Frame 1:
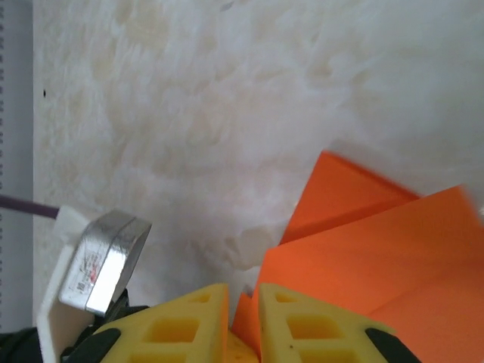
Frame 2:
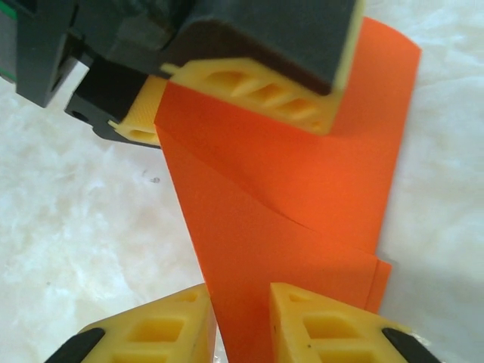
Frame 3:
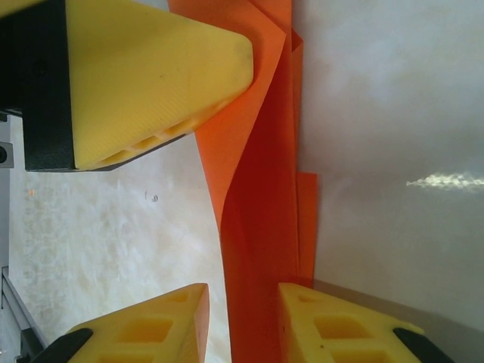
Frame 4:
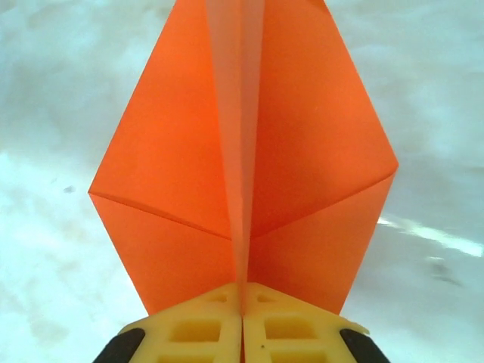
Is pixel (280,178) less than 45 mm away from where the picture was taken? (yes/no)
No

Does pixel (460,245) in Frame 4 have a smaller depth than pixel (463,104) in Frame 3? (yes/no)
No

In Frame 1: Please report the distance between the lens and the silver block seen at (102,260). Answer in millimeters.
About 131 mm

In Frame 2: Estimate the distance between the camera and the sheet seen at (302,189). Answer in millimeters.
About 124 mm

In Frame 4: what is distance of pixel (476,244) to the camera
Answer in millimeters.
About 121 mm

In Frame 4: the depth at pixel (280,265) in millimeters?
About 87 mm

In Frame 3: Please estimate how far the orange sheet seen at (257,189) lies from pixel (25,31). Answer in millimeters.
About 82 mm

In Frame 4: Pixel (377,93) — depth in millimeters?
About 128 mm

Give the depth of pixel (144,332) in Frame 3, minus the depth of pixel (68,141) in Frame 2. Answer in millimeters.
-127 mm

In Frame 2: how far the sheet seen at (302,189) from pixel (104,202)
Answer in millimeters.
About 113 mm

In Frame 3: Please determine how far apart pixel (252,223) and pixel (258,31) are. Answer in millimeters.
About 59 mm

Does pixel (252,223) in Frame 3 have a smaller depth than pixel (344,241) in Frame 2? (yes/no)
Yes

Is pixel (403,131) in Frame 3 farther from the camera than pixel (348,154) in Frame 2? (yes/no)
No

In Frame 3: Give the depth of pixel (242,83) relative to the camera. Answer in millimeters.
About 84 mm

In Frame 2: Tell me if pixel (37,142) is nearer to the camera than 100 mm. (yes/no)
No

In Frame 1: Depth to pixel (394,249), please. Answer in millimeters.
About 126 mm

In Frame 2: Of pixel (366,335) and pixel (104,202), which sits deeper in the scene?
Pixel (104,202)

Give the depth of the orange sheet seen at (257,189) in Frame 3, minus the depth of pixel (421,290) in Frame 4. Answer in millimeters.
-29 mm

